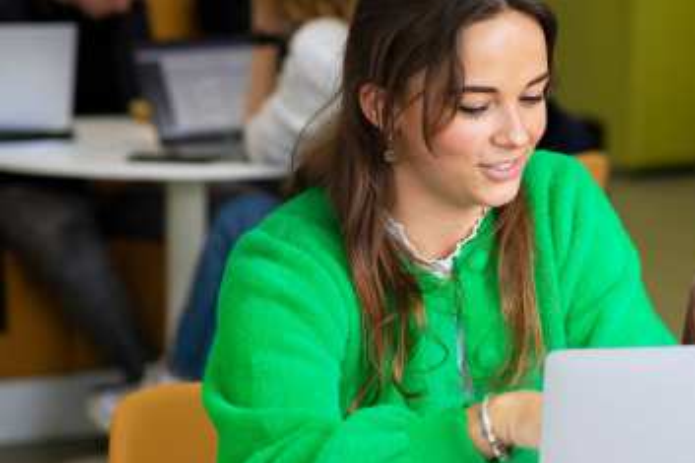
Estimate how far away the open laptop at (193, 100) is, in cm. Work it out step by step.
Opposite edges: (136, 76), (252, 76)
Real size ≈ 25.6 cm
Size in pixels = 252 − 136 = 116 px
Focal length ≈ 1970 px
Depth = focal length × real size ÷ size in pixels = 1970 × 25.6 ÷ 116 = 434.8 cm
